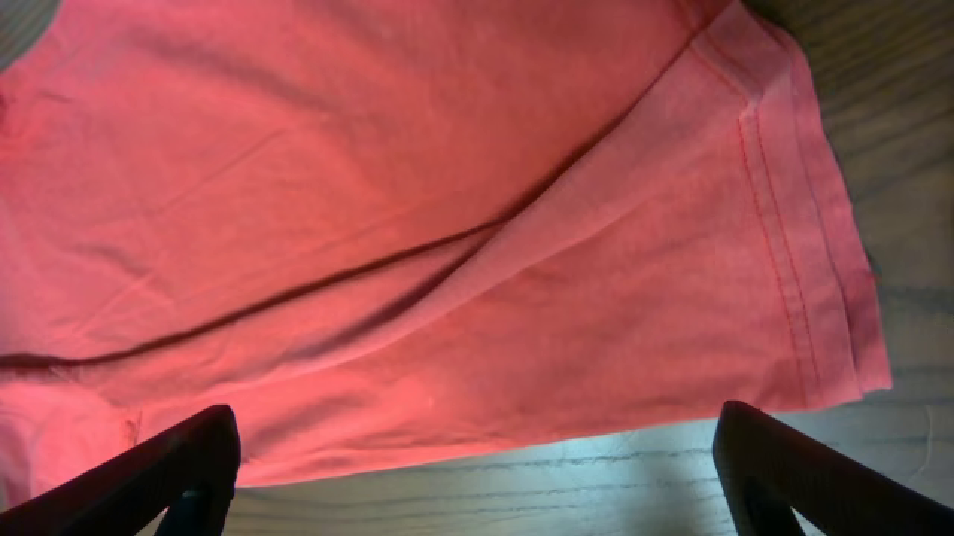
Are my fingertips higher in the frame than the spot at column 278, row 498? yes
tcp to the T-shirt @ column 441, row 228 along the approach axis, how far 15.5 centimetres
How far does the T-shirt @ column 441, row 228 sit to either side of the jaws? left 1.6 centimetres
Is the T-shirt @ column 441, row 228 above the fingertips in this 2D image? yes
